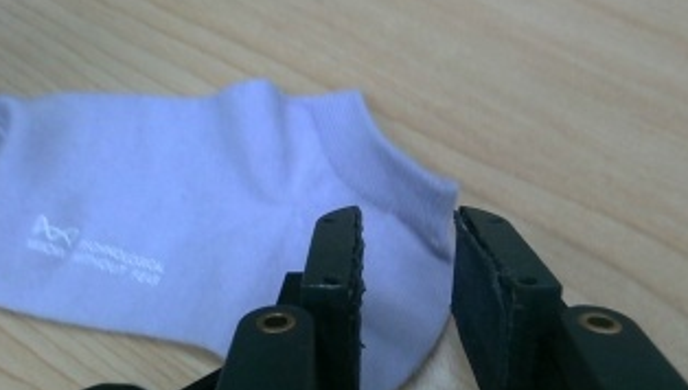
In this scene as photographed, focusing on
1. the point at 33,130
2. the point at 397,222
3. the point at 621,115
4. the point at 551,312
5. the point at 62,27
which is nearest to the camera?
the point at 551,312

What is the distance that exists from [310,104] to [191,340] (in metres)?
0.084

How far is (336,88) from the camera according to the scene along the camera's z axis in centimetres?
16.6

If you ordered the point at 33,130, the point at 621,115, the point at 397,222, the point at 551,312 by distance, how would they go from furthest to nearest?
the point at 33,130, the point at 621,115, the point at 397,222, the point at 551,312

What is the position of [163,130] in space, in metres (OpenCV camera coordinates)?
(-0.060, -0.021, 0.163)

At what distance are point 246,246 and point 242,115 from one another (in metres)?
0.054

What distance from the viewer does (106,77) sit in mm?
188

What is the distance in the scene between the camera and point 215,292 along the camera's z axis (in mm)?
112

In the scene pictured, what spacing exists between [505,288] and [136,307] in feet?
0.337

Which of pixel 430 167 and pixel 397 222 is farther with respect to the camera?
pixel 430 167

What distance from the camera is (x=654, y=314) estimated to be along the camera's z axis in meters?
0.111

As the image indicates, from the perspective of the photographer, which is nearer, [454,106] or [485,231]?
[485,231]

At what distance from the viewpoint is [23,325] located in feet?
0.451

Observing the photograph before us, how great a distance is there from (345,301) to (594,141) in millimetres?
105

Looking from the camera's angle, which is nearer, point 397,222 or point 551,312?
point 551,312

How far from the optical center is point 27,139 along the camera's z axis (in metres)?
0.164

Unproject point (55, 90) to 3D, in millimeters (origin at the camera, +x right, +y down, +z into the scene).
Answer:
(-110, -40, 188)

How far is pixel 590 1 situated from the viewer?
0.170m

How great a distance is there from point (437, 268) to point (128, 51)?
6.14 inches

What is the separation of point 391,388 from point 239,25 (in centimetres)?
14.8

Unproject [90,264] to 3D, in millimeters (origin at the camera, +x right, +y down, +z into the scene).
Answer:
(-73, 20, 140)

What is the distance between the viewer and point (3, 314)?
0.140 metres

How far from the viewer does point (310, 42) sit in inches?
7.11
